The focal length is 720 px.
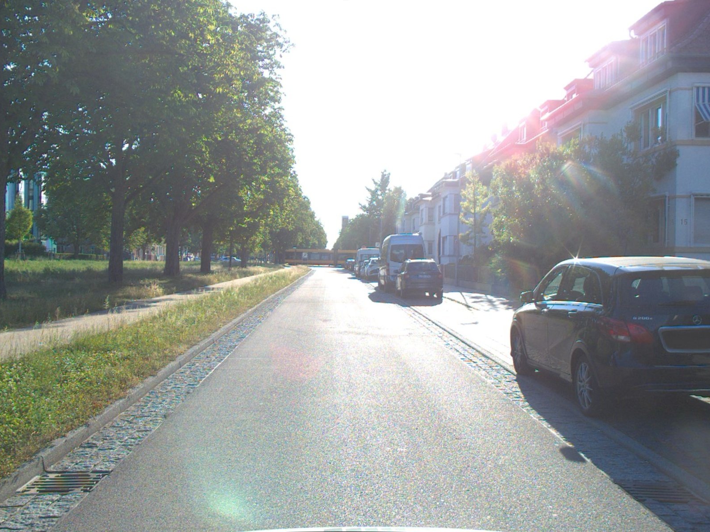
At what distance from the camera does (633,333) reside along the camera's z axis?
696cm

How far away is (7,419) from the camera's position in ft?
19.4

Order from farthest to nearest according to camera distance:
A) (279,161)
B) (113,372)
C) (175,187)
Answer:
(279,161) > (175,187) > (113,372)

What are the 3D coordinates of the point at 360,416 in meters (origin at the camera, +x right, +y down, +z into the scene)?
(0.05, 1.40, 7.02)

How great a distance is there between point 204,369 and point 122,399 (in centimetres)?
252

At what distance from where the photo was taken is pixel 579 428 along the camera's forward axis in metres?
6.84

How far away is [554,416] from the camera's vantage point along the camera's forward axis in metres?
7.33

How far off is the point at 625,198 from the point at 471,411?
1531cm

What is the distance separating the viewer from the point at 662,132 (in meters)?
21.7

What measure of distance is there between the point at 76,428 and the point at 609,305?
5057 millimetres

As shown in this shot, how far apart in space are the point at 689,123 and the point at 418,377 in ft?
52.0

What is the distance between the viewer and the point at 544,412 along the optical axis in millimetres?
7628

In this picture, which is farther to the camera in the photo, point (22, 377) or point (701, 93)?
point (701, 93)

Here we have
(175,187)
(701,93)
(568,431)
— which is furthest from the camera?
(175,187)

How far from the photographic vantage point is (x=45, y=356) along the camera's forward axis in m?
8.56

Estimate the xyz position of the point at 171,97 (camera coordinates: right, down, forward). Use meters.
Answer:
(-4.88, -4.28, 18.95)

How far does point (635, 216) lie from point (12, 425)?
63.8ft

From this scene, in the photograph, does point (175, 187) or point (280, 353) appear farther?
point (175, 187)

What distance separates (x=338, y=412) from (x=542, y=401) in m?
2.64

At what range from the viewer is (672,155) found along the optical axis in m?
21.4

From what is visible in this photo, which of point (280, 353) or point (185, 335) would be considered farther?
point (185, 335)

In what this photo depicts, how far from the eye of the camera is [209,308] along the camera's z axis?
19425 mm

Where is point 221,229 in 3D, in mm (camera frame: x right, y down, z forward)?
(-8838, -2300, 47375)
